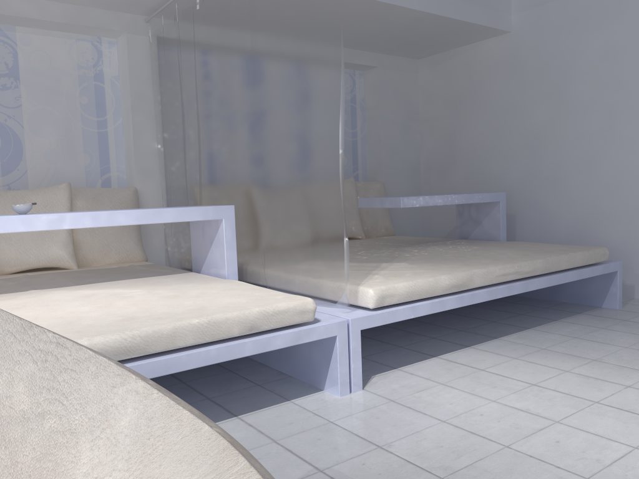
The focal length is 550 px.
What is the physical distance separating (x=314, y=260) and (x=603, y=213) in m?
2.55

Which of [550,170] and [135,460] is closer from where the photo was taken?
[135,460]

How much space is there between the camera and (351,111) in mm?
4967

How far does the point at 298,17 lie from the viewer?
7.41 ft

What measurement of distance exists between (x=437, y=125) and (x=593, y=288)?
212 cm

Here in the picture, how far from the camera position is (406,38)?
4.42m

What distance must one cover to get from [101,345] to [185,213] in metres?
1.07

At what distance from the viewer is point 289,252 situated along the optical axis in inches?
96.2

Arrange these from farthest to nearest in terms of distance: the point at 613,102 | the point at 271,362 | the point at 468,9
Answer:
the point at 468,9
the point at 613,102
the point at 271,362

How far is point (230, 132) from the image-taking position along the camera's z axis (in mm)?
2852

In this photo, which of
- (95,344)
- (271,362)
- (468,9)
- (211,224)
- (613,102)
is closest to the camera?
(95,344)

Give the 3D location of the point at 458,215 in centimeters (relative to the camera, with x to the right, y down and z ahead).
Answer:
(109, -19, 432)

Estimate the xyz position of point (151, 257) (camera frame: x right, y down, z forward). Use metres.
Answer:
(-1.13, 0.12, 3.75)

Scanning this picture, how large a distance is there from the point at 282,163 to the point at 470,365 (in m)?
1.23

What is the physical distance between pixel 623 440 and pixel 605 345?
1.10 m

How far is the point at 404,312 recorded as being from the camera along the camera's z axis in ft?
7.67

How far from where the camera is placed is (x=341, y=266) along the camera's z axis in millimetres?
2240

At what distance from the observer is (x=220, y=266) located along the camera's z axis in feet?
9.10

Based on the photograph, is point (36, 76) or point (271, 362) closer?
point (271, 362)

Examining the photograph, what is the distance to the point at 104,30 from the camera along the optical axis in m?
3.54

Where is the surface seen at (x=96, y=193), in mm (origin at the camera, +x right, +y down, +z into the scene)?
(-1393, -290, 3455)

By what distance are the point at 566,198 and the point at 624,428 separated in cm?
263

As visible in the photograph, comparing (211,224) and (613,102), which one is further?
(613,102)
